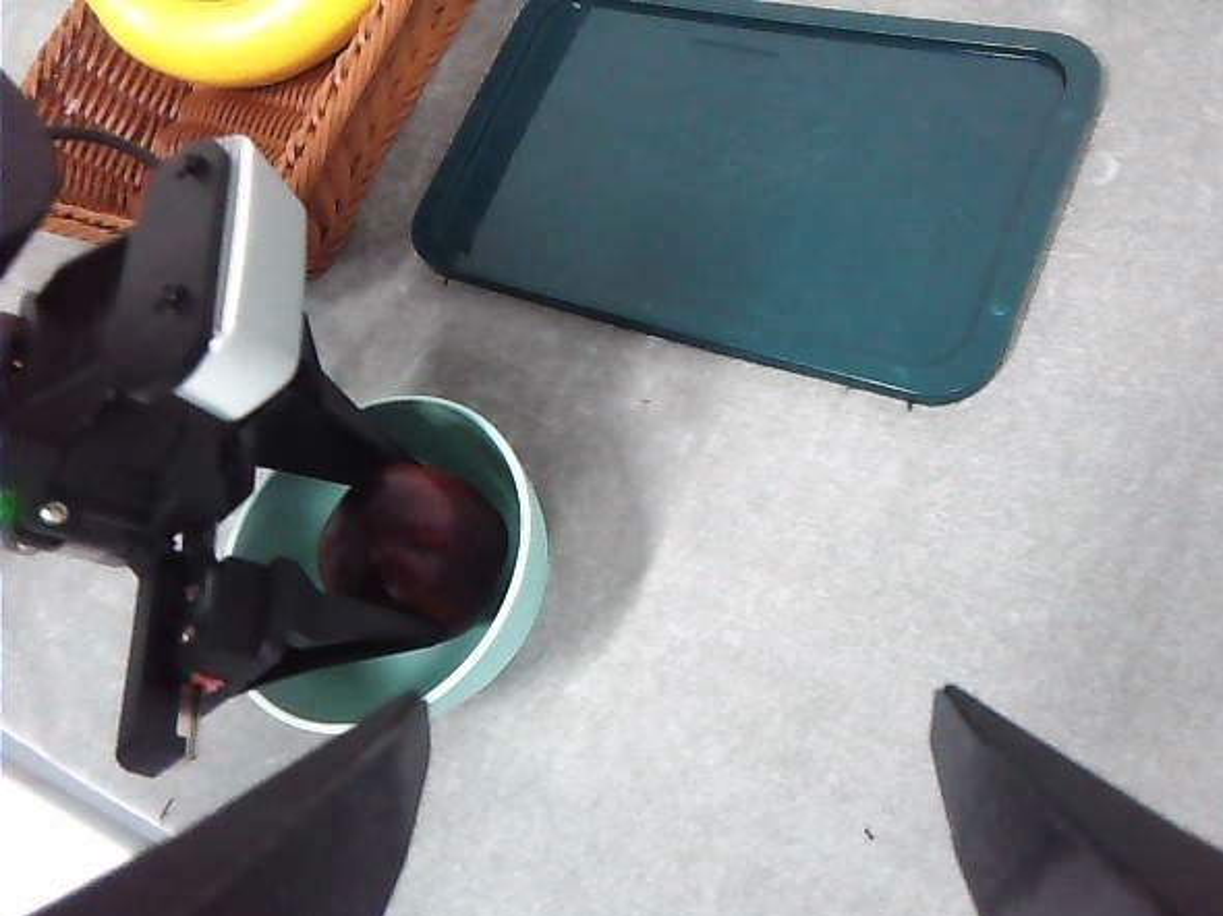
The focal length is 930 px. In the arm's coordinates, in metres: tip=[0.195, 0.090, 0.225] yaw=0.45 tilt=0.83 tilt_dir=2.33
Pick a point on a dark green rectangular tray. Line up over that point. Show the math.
Dark green rectangular tray: at (757, 175)
Spot straight below the gripper: (874, 831)
Gap right in the image ~ -0.026 m
Gap up in the image ~ 0.258 m
Image right, in the arm's axes = (cos(yaw), sin(yaw)) = (cos(0.45), sin(0.45)) = (0.900, 0.435)
Image up, in the arm's axes = (-sin(yaw), cos(yaw)) = (-0.435, 0.900)
Move = gap right * image right + gap up * image up = -0.026 * (0.900, 0.435) + 0.258 * (-0.435, 0.900) = (-0.136, 0.221) m
Goal = tip + move = (0.195, 0.090) + (-0.136, 0.221) = (0.059, 0.311) m
Distance to move = sqrt((-0.136)**2 + 0.221**2) = 0.259 m
Lined up to begin with (within 0.02 m)? 0.259 >= 0.02, so no
